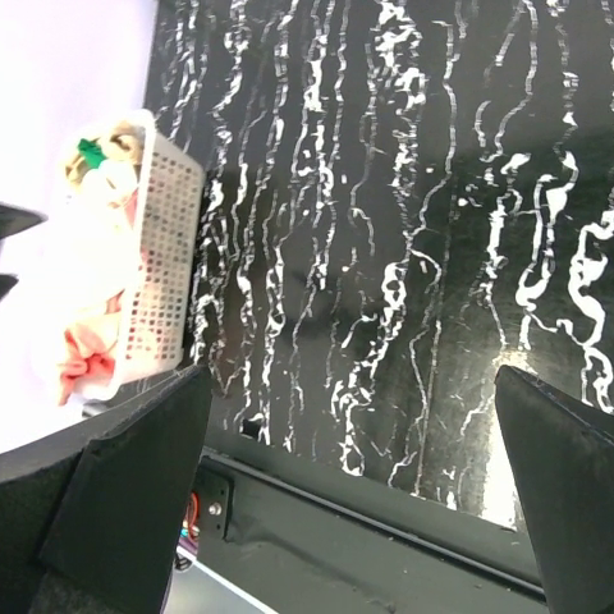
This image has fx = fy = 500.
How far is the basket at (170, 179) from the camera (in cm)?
59.8
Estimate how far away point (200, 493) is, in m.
0.599
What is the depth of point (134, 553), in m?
0.100
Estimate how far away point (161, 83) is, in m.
0.781
